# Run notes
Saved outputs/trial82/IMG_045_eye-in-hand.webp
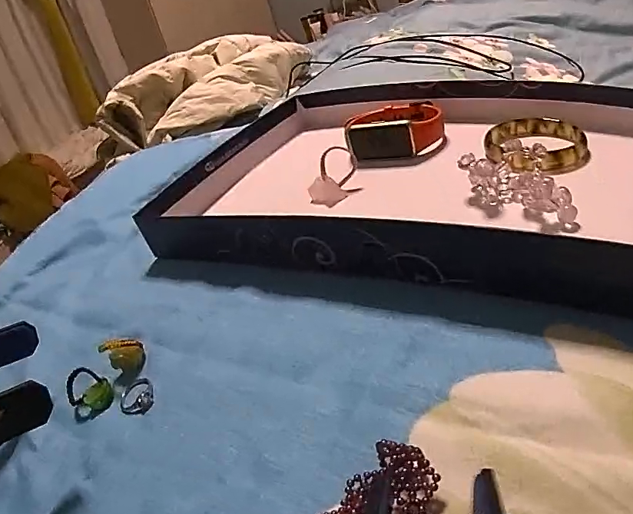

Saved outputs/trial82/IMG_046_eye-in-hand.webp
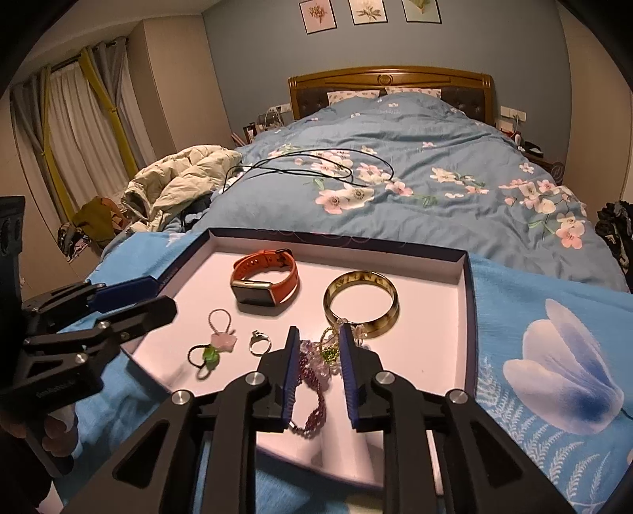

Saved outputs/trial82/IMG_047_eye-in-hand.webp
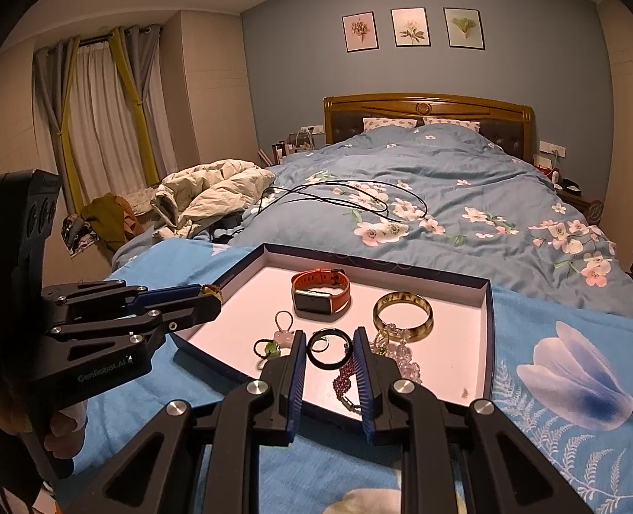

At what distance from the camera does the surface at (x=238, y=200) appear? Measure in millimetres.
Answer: About 894 mm
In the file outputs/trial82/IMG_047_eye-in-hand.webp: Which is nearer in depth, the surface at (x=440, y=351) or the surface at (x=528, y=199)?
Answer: The surface at (x=440, y=351)
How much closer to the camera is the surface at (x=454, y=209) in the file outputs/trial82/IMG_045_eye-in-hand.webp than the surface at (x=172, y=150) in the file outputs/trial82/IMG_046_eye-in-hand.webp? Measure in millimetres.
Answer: 1652 mm
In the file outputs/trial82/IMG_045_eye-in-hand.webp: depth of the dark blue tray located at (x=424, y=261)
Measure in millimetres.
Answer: About 179 mm
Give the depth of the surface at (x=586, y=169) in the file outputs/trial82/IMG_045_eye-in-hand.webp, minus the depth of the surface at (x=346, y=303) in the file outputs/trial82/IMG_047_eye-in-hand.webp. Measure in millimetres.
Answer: -56 mm
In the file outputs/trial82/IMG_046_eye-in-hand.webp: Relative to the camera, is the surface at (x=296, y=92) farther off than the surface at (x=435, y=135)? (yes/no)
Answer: Yes
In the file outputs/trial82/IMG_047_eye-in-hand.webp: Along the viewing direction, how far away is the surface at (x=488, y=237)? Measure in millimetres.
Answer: About 572 mm
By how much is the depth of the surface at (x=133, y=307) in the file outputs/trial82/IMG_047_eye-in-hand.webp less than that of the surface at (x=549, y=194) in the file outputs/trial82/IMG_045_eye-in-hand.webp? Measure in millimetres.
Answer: 63 mm
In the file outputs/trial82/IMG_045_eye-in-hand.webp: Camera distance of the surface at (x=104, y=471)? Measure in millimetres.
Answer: About 169 mm
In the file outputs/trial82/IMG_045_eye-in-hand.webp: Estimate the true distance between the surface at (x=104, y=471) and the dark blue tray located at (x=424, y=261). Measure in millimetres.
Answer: About 157 mm
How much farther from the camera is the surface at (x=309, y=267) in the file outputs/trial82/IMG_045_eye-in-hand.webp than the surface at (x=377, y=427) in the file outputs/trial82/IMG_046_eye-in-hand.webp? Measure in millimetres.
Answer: 156 mm
